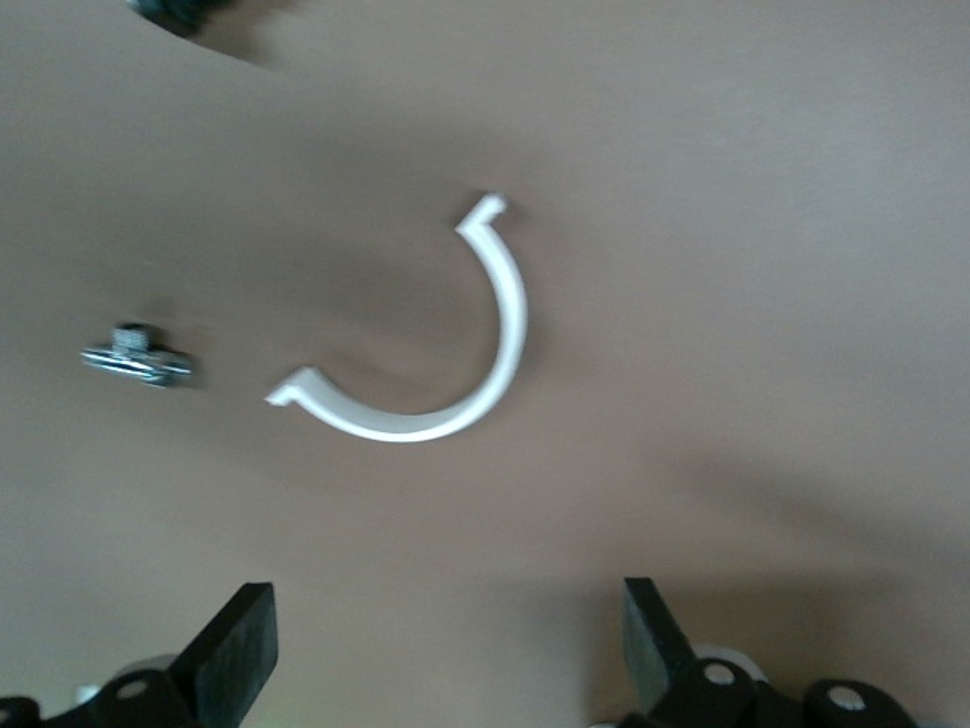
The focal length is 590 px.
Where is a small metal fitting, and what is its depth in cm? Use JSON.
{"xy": [132, 355], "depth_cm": 38.7}
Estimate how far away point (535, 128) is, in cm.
31.6
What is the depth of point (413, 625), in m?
0.466
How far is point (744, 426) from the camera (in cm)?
36.5
